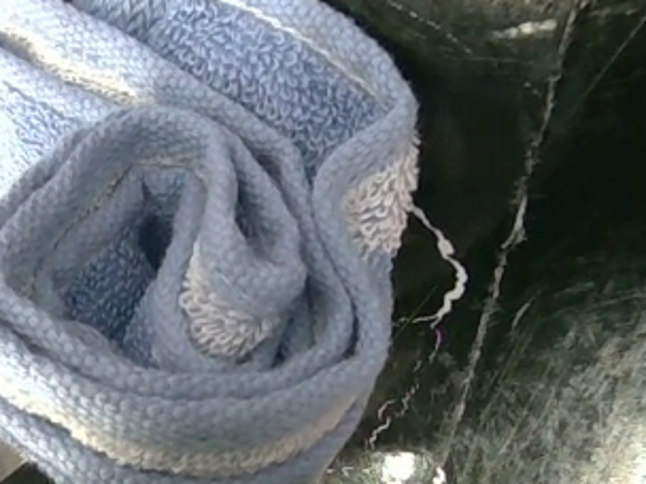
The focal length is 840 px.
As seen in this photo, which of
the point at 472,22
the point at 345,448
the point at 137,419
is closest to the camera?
the point at 137,419

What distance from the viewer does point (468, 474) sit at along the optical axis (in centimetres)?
14.9

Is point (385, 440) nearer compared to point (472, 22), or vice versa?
point (472, 22)

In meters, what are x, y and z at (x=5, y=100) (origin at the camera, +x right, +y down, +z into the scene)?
(-0.050, -0.022, 0.129)

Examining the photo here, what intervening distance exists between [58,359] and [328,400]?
0.030 meters

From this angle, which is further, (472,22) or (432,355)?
(432,355)

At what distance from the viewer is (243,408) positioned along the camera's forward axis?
86 mm

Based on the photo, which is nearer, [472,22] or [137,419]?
[137,419]

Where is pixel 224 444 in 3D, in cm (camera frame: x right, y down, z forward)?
(-1.1, 2.2, 8.7)

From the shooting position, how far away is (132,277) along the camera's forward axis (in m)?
0.104

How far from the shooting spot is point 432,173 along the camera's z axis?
4.67 inches

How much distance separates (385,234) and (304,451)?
0.030 m

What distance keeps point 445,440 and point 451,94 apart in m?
0.065

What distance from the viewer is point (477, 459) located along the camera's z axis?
0.145 meters

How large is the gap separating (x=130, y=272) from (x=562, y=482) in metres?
0.079

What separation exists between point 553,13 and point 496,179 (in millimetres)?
23

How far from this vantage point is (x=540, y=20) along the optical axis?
100 mm

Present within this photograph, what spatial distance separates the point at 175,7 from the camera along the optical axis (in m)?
0.115

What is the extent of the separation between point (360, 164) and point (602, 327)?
0.041 metres

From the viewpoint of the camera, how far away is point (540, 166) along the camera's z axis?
0.110 meters

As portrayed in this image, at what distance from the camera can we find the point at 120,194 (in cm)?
10.4

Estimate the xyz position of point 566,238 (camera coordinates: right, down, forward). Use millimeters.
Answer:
(31, 0, 113)

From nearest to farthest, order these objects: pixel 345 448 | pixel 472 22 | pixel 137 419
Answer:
pixel 137 419, pixel 472 22, pixel 345 448
